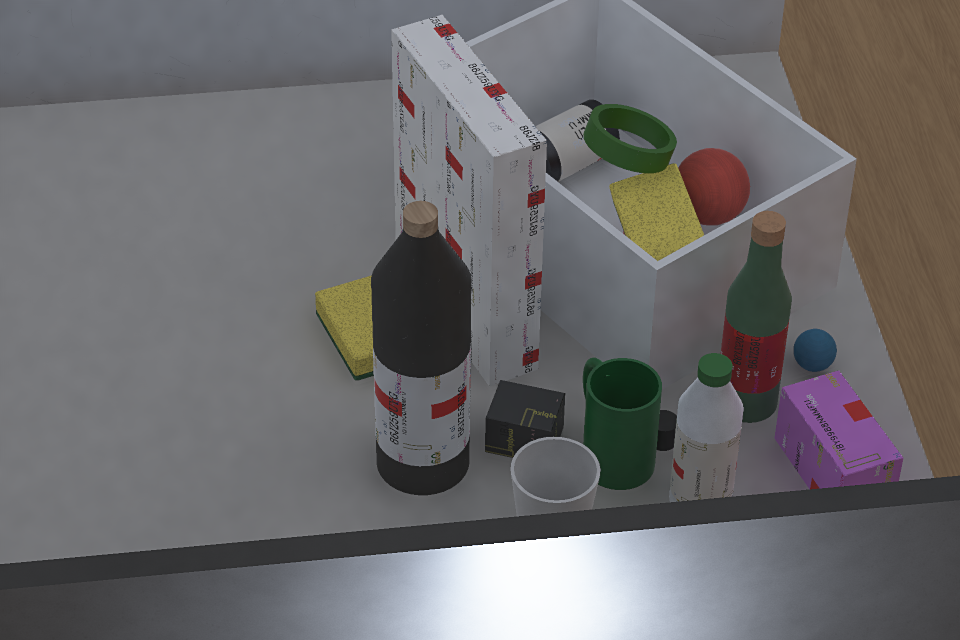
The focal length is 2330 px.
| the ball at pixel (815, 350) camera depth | 2.27 m |
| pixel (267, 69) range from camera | 2.63 m |
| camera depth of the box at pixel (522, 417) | 2.18 m |
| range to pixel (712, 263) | 2.20 m |
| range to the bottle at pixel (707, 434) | 2.07 m |
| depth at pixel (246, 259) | 2.41 m |
